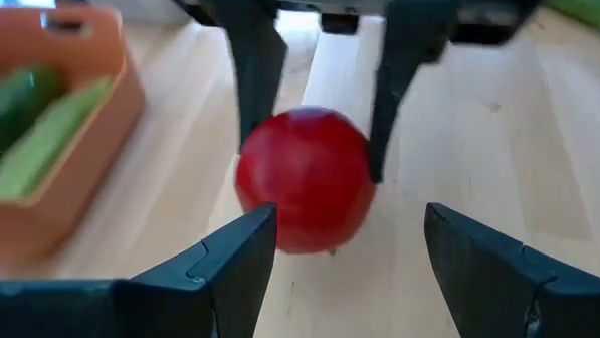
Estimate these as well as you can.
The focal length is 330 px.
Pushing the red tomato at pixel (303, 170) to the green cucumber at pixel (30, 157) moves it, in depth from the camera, farther
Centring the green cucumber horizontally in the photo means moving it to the right.
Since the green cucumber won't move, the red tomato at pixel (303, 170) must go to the left in the image to meet it.
